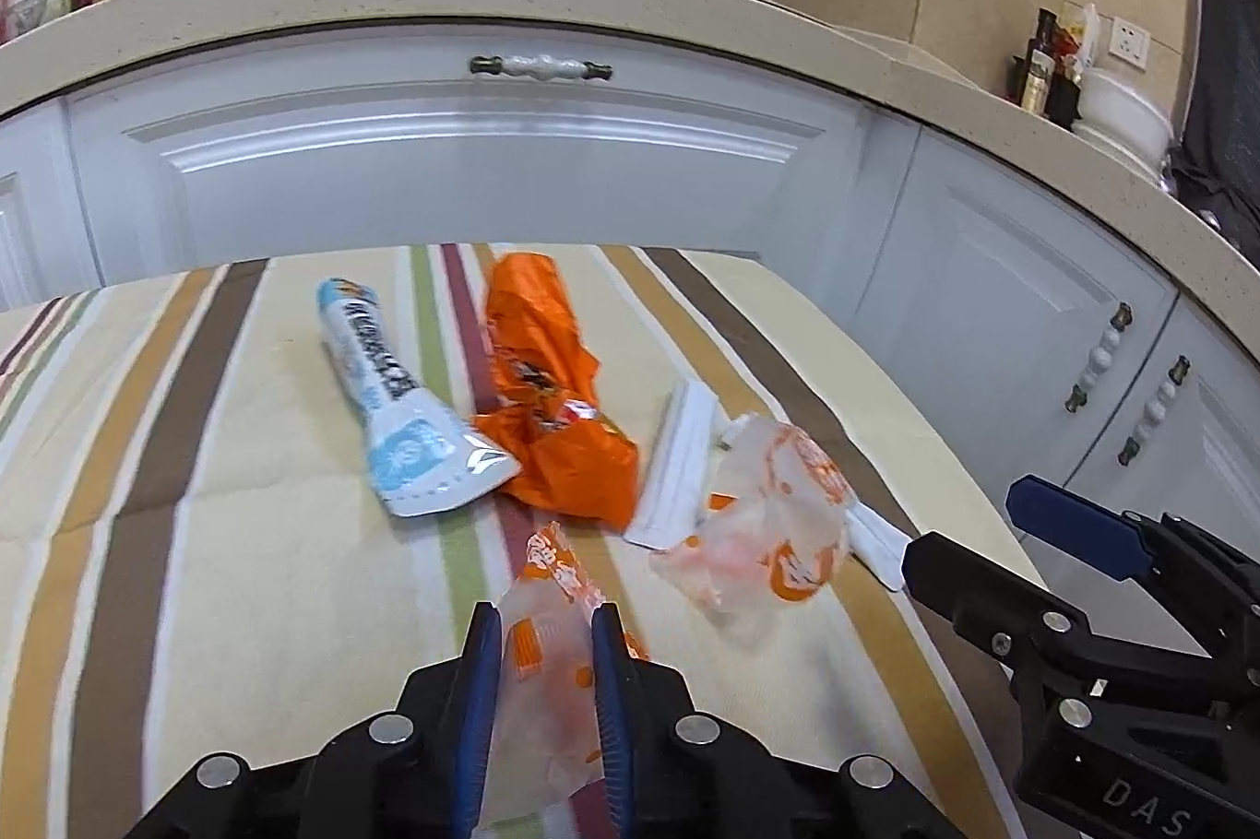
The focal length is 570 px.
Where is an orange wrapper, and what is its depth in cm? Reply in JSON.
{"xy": [579, 463], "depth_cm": 16.9}
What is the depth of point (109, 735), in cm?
11.5
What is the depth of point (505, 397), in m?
0.189
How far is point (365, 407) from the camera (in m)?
0.194
